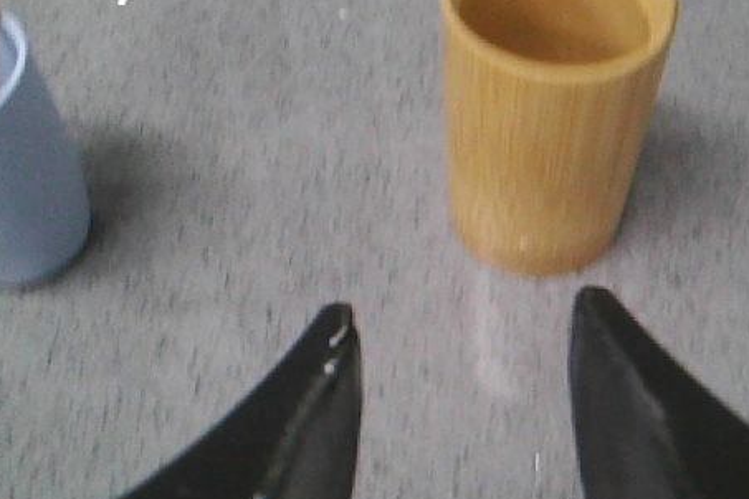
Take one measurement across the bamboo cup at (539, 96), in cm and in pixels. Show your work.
Real size: about 6.9 cm
Endpoints: (445, 96), (655, 96)
Apparent size = 655 - 445 = 210 px
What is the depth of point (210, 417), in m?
0.30
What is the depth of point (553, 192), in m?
0.29
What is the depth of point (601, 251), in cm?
34.1
